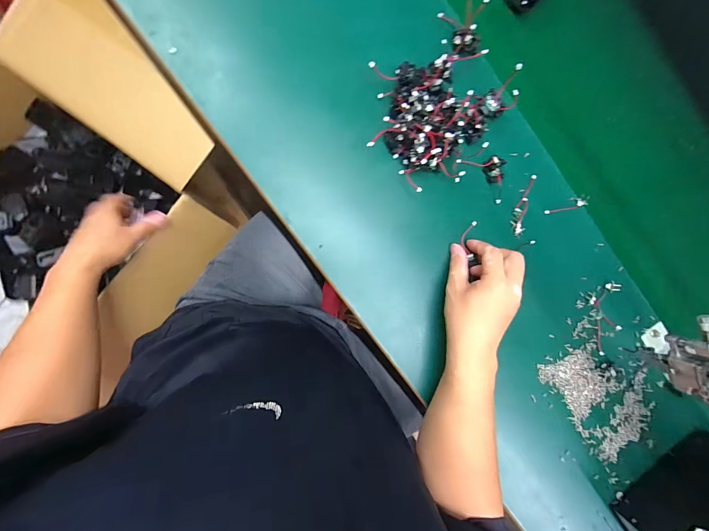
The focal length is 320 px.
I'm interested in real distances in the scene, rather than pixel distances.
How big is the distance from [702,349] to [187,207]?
659mm

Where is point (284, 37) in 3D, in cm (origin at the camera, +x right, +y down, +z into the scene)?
(-9.0, -29.6, 41.4)

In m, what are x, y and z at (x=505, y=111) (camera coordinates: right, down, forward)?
(0.196, -0.200, 0.414)

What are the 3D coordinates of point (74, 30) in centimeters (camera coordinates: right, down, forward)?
(-41.8, -35.2, 47.8)

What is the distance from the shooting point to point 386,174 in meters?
0.43

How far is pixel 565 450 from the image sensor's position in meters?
0.46

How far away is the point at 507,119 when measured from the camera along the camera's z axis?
0.42 meters

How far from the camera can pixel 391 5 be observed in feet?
1.35

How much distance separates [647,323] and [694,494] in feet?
0.73

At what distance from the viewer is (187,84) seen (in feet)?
1.28

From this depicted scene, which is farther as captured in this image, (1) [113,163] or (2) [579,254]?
(1) [113,163]

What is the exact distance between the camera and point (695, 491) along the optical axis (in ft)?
1.38

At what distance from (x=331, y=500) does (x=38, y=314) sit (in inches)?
15.29

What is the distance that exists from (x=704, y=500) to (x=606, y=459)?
10.3 cm

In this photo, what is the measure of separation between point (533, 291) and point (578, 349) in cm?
10.5

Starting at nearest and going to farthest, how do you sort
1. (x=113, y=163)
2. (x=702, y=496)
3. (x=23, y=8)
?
(x=702, y=496) → (x=23, y=8) → (x=113, y=163)

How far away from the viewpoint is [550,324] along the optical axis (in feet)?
1.50

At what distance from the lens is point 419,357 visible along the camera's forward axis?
1.416 ft

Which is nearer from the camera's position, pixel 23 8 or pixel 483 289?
pixel 483 289

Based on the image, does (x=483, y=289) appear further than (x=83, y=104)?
No

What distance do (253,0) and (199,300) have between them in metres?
0.42

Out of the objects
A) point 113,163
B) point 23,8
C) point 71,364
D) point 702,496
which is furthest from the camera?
point 113,163

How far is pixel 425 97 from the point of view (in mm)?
380
